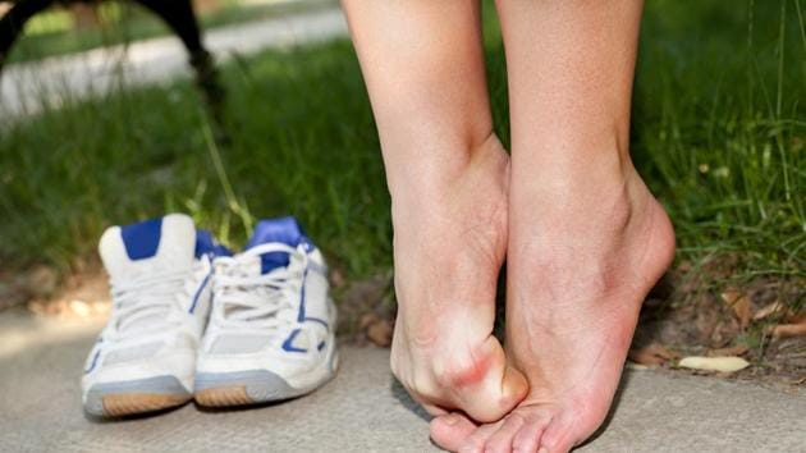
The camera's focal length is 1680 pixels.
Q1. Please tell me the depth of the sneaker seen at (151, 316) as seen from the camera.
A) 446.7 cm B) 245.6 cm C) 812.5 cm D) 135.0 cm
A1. D)

